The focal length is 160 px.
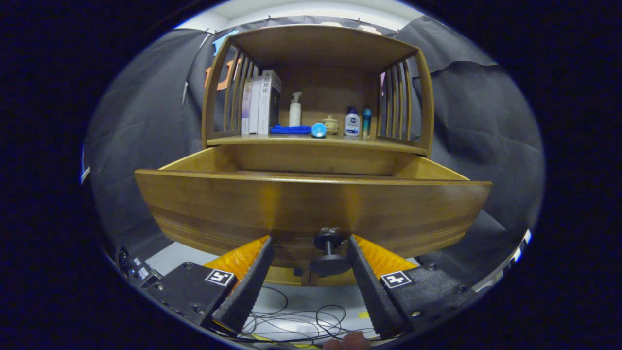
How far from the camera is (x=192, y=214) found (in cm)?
13.2

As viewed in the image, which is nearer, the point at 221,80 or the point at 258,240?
the point at 258,240

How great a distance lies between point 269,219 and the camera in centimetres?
13.4

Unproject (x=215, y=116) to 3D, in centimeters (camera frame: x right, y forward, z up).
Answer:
(-67.7, 82.1, 47.0)

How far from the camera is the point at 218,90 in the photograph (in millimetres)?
733

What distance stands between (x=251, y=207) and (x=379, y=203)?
11.4 cm

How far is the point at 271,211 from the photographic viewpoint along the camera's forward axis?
0.13 m

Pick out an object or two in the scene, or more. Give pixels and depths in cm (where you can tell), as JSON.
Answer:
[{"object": "cabinet", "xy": [318, 87], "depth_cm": 55.5}, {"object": "drawer knob", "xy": [329, 253]}]

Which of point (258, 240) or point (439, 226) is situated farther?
point (439, 226)

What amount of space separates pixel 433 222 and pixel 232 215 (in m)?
0.23

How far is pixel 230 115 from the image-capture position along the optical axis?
391mm

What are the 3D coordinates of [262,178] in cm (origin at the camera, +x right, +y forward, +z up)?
(-4.2, 12.0, -0.1)

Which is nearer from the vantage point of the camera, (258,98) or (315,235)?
(315,235)

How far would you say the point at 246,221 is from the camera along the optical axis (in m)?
0.14

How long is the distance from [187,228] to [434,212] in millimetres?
309

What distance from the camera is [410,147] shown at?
13.12 inches

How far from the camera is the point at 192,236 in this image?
14.4 cm

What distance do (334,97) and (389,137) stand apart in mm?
298
